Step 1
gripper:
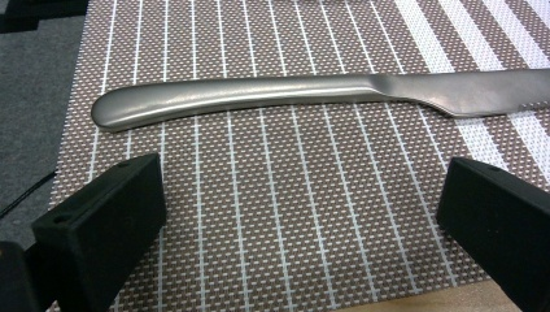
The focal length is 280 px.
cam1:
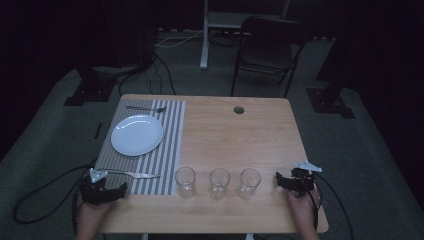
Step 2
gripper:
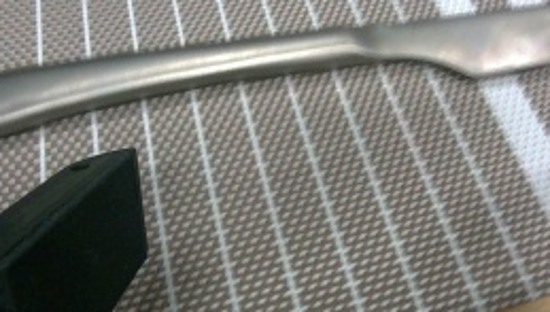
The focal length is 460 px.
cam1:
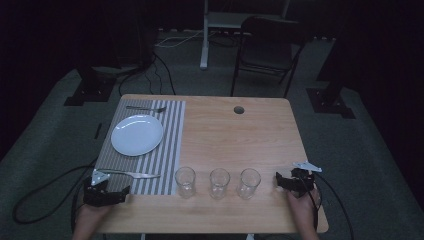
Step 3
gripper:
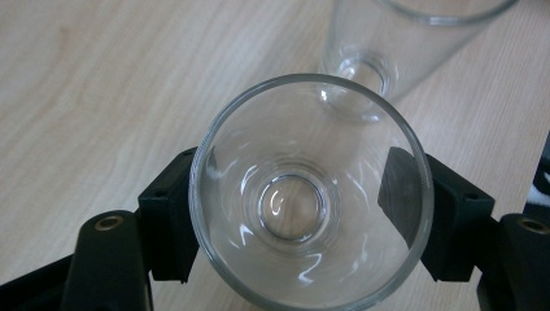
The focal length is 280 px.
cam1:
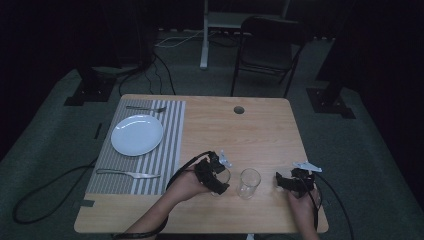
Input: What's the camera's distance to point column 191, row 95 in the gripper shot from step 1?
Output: 10.9 centimetres
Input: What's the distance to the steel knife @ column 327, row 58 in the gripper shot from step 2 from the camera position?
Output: 12.2 centimetres
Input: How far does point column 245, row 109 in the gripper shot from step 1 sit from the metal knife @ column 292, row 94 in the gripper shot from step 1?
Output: 1.9 centimetres
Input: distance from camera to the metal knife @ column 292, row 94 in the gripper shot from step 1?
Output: 11.1 centimetres
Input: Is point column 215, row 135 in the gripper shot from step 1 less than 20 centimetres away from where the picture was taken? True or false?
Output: true
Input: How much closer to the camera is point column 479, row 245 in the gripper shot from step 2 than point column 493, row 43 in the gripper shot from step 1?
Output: 2.7 centimetres
